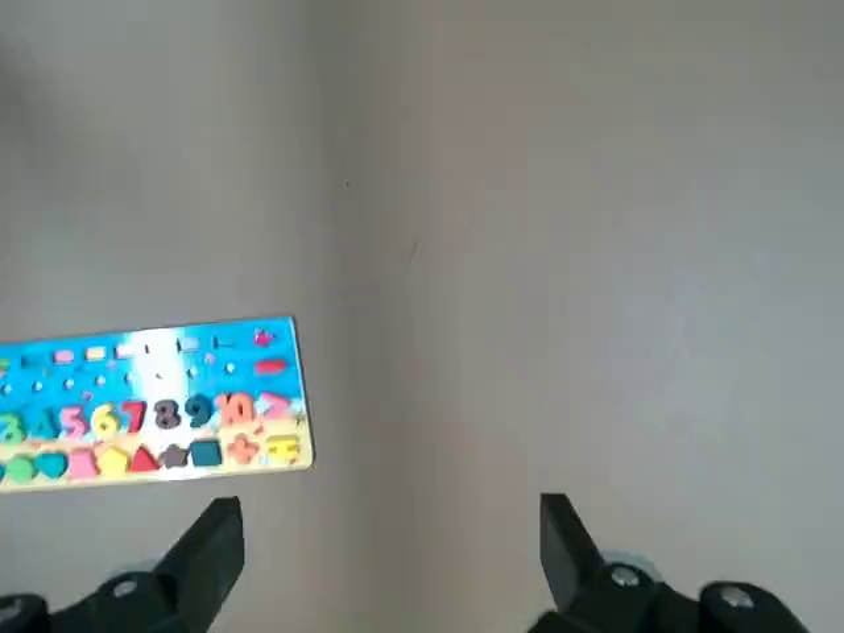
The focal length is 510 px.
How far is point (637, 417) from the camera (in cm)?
57.5
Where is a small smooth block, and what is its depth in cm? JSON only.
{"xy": [206, 454], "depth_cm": 60.3}
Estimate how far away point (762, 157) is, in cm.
52.7
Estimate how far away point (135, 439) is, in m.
0.604
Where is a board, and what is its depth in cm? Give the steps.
Position in the image: (203, 398)
Edges: (144, 330), (157, 481)
Size in the image = √((157 - 144)² + (481 - 330)²) = 152 px
True size ≈ 18.4 cm
Distance = focal length · true size / size in the image = 510 · 18.4 / 152 = 61.7 cm
